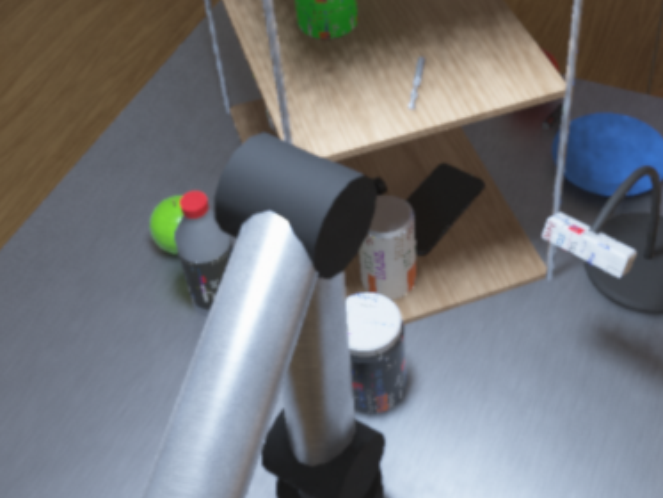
Of the bottle at <201, 249> and the surface at <327, 358>, the one with the larger depth is the bottle at <201, 249>.
Looking through the camera, the plate at <612, 152> is about 139.3 cm away.
Of the surface at <551, 265> and the surface at <535, 116>, the one in front from the camera's view is the surface at <551, 265>.
From the viewpoint of this photo, the phone at <441, 203> is 133.9 cm away.
The 3D distance between the phone at <441, 203> and the bottle at <201, 249> comes to 33.3 cm.
